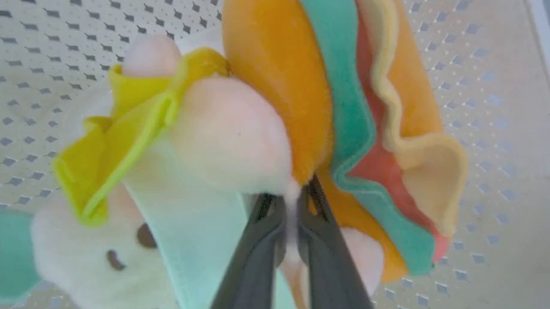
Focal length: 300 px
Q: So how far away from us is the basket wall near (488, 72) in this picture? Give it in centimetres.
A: Roughly 13.9 cm.
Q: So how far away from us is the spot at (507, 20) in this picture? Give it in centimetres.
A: Roughly 12.1 cm.
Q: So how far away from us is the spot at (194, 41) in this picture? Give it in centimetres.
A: Roughly 22.4 cm.
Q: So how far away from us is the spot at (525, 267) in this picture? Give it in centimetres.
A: Roughly 12.5 cm.
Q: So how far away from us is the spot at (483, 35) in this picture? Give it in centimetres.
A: Roughly 13.5 cm.
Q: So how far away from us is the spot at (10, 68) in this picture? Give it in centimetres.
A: Roughly 16.7 cm.
